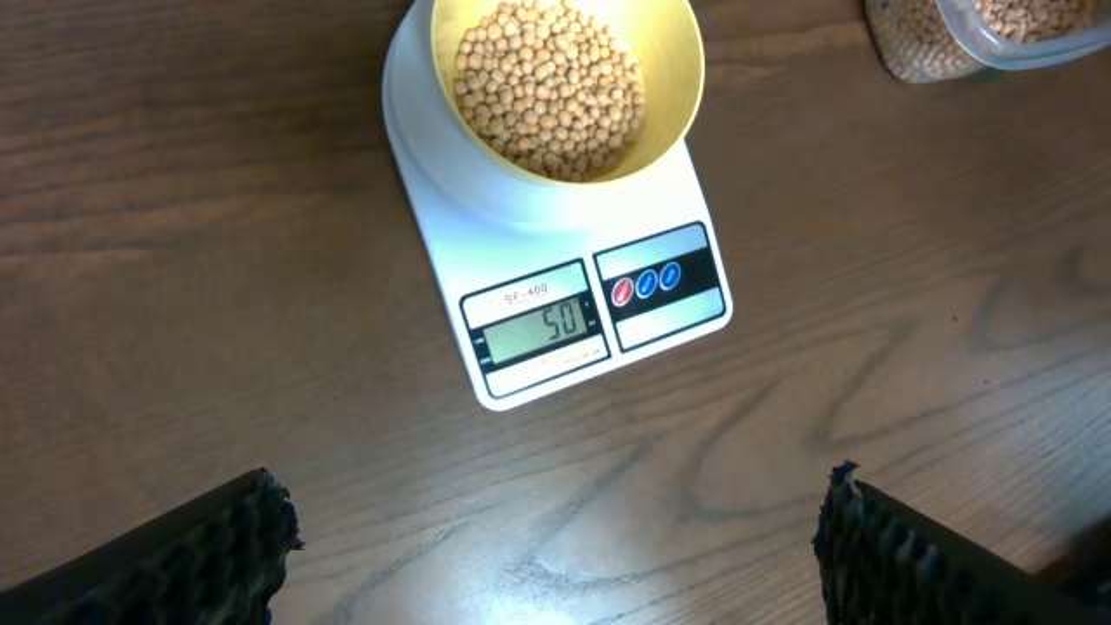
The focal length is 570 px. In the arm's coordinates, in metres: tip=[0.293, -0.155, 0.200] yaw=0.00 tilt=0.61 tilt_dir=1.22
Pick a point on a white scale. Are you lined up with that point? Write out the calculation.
White scale: at (584, 289)
Going straight down, the gripper lands at: (463, 420)
Offset right in the image ~ 0.058 m
Offset up in the image ~ 0.069 m
Image right, in the arm's axes = (cos(yaw), sin(yaw)) = (cos(0.00), sin(0.00)) = (1.000, 0.000)
Image up, in the arm's axes = (-sin(yaw), cos(yaw)) = (0.000, 1.000)
Move = offset right * image right + offset up * image up = 0.058 * (1.000, 0.000) + 0.069 * (0.000, 1.000) = (0.058, 0.069) m
Target = tip + move = (0.293, -0.155) + (0.058, 0.069) = (0.351, -0.086) m
Distance to move = sqrt(0.058**2 + 0.069**2) = 0.090 m
Lined up (within 0.02 m)? 0.090 >= 0.02, so no
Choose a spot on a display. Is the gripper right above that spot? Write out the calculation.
Display: at (552, 323)
Going straight down, the gripper lands at: (463, 420)
Offset right in the image ~ 0.042 m
Offset up in the image ~ 0.051 m
Image right, in the arm's axes = (cos(yaw), sin(yaw)) = (cos(0.00), sin(0.00)) = (1.000, 0.000)
Image up, in the arm's axes = (-sin(yaw), cos(yaw)) = (0.000, 1.000)
Move = offset right * image right + offset up * image up = 0.042 * (1.000, 0.000) + 0.051 * (0.000, 1.000) = (0.042, 0.051) m
Target = tip + move = (0.293, -0.155) + (0.042, 0.051) = (0.335, -0.104) m
Distance to move = sqrt(0.042**2 + 0.051**2) = 0.066 m
Lined up (within 0.02 m)? 0.066 >= 0.02, so no
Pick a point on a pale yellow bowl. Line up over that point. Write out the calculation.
Pale yellow bowl: at (677, 85)
Going straight down, the gripper lands at: (463, 420)
Offset right in the image ~ 0.087 m
Offset up in the image ~ 0.159 m
Image right, in the arm's axes = (cos(yaw), sin(yaw)) = (cos(0.00), sin(0.00)) = (1.000, 0.000)
Image up, in the arm's axes = (-sin(yaw), cos(yaw)) = (0.000, 1.000)
Move = offset right * image right + offset up * image up = 0.087 * (1.000, 0.000) + 0.159 * (0.000, 1.000) = (0.087, 0.159) m
Target = tip + move = (0.293, -0.155) + (0.087, 0.159) = (0.380, 0.004) m
Distance to move = sqrt(0.087**2 + 0.159**2) = 0.181 m
Already lined up (within 0.02 m)? 0.181 >= 0.02, so no
